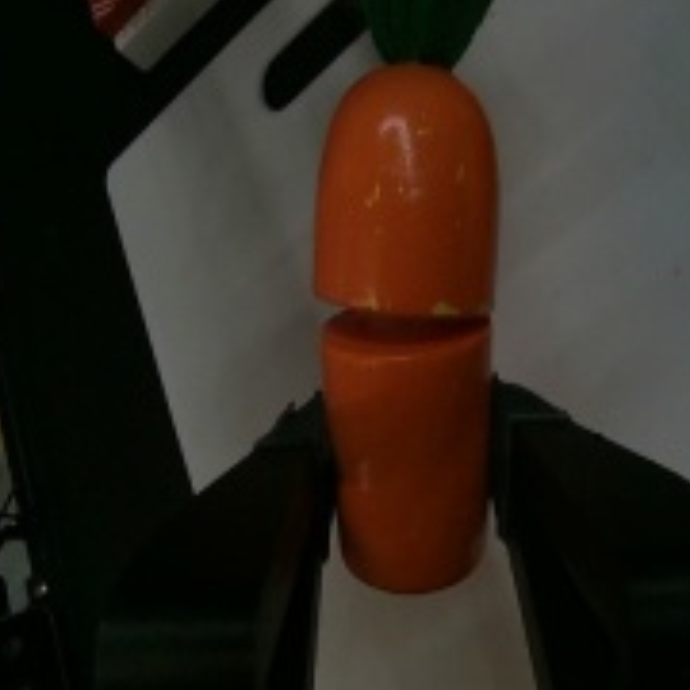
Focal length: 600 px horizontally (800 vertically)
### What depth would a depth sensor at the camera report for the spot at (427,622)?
23.7 centimetres

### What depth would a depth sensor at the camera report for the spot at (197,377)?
29.8 centimetres

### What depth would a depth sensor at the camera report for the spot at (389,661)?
24.2 centimetres

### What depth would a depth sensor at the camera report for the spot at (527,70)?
24.8 centimetres

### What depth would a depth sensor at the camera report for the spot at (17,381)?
35.0 centimetres

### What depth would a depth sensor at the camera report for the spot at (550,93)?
24.3 centimetres

